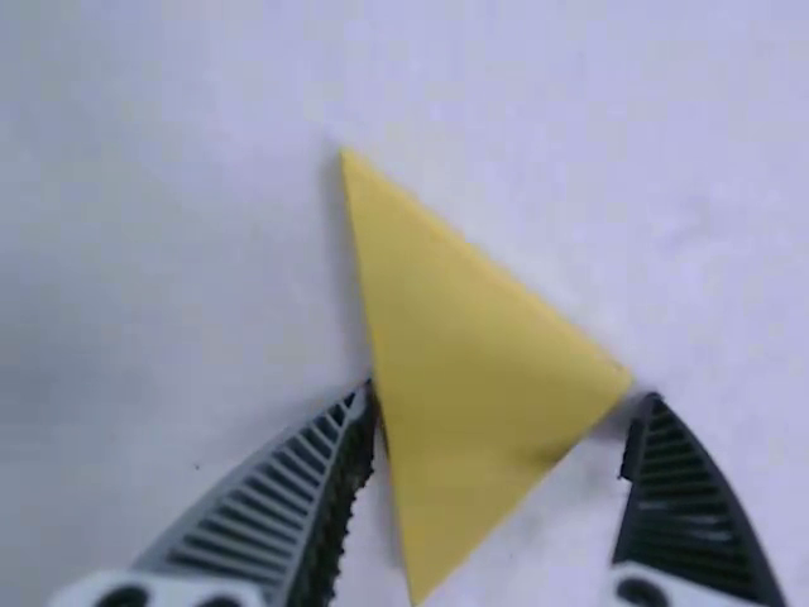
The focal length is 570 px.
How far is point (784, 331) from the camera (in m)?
0.108
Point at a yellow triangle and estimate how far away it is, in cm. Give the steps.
Pixel: (489, 385)
Endpoints: (374, 378), (590, 342)
Apparent span = sqrt((590 - 374)^2 + (378 - 342)^2) = 219 px
Actual span ≈ 4.2 cm
Distance = focal length * actual span / apparent span = 570 * 4.2 / 219 = 10.9 cm
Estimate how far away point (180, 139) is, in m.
0.104
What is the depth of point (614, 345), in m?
0.110
